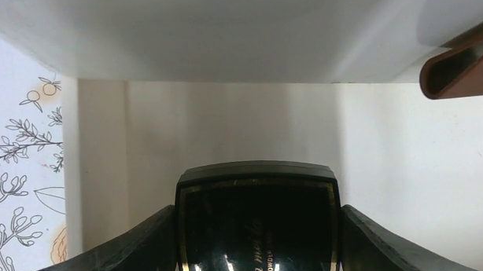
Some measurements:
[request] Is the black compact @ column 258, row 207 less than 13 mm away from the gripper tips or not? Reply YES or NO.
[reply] NO.
